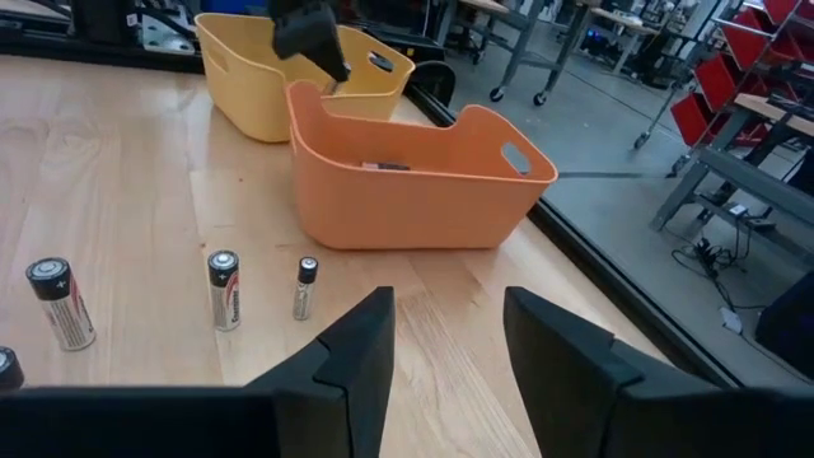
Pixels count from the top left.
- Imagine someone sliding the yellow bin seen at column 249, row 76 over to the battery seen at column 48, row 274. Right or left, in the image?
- left
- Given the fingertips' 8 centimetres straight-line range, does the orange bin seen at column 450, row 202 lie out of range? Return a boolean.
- true
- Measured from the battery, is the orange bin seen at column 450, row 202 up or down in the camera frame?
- up
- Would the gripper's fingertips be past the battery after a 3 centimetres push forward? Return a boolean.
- false
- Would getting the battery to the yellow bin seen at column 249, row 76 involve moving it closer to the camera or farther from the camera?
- farther
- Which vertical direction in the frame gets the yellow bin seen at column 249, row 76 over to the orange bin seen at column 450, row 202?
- down
